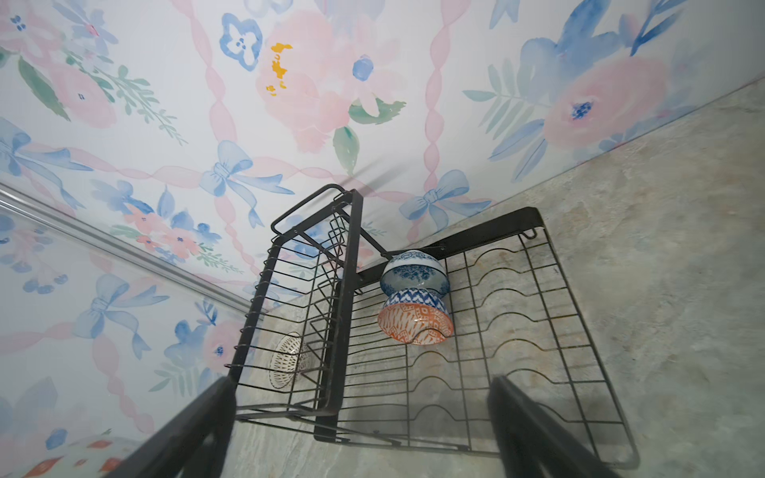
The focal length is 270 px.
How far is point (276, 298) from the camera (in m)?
0.857
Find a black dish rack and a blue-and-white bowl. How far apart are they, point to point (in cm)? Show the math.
Black dish rack: pixel (381, 392), depth ≈ 47.4 cm
Blue-and-white bowl: pixel (412, 269), depth ≈ 47.1 cm
Difference in the image plane ≈ 21.1 cm
Depth difference = 47.4 − 47.1 = 0.3 cm
Straight-line distance = √(difference in the image plane² + depth difference²) = √(21.1² + 0.3²) = 21.1 cm
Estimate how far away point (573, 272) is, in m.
0.374
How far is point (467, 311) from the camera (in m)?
0.443
